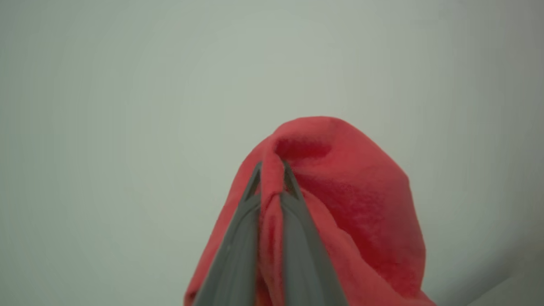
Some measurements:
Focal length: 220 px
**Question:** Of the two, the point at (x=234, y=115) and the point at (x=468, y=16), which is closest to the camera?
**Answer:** the point at (x=234, y=115)

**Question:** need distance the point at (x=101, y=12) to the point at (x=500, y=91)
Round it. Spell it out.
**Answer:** eighty-eight centimetres

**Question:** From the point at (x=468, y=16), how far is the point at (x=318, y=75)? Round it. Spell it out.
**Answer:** forty centimetres

